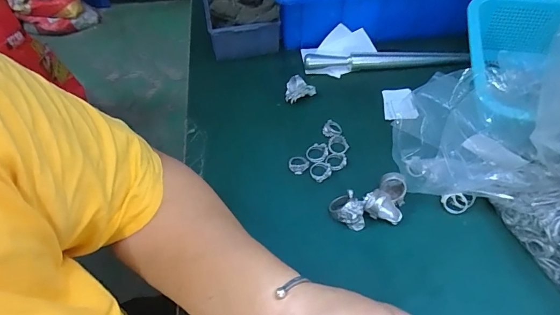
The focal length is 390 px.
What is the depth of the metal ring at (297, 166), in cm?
41.7
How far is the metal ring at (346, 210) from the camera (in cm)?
37.1
